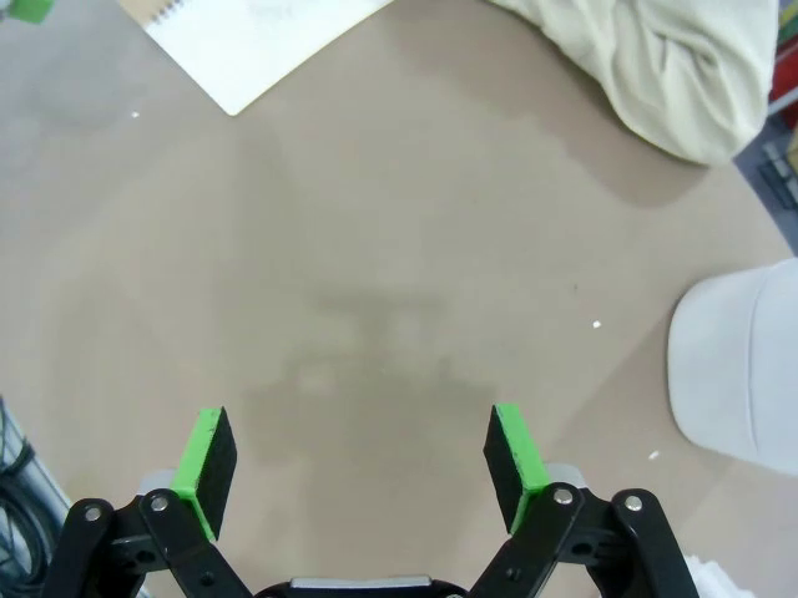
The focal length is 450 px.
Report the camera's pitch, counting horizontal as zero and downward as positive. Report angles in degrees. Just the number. 85
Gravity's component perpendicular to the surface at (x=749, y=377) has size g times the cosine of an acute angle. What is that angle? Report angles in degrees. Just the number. 90
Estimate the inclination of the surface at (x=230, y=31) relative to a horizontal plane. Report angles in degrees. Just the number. 1
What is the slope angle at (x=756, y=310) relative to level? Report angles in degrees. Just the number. 88
